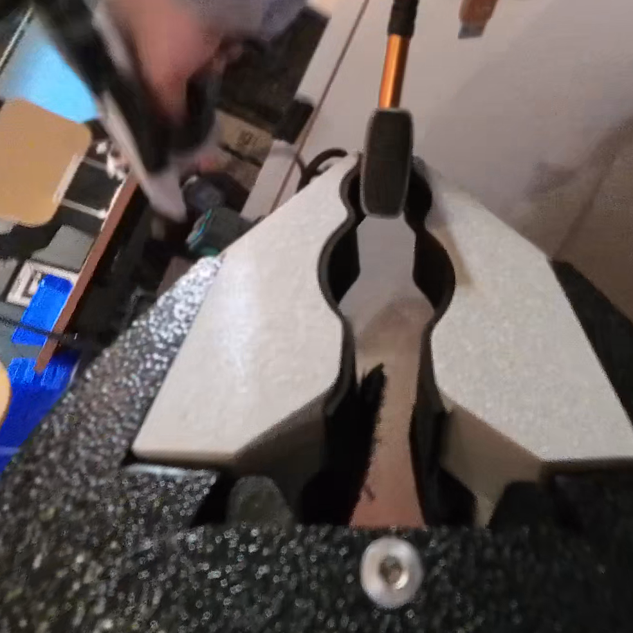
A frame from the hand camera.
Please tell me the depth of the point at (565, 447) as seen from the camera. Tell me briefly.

I'd say 6.6 cm.

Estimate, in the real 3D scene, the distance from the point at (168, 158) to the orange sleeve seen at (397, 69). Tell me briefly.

Looks like 20.4 cm.

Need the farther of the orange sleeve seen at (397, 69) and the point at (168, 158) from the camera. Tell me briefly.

That's the point at (168, 158).

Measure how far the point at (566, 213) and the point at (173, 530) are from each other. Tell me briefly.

About 16.8 cm.

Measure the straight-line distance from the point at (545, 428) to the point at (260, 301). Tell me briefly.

Close to 4.7 cm.

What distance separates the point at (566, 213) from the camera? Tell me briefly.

It's about 17.8 cm away.

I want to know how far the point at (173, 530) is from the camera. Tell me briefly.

Looks like 6.4 cm.

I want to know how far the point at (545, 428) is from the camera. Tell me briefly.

Roughly 6.8 cm.

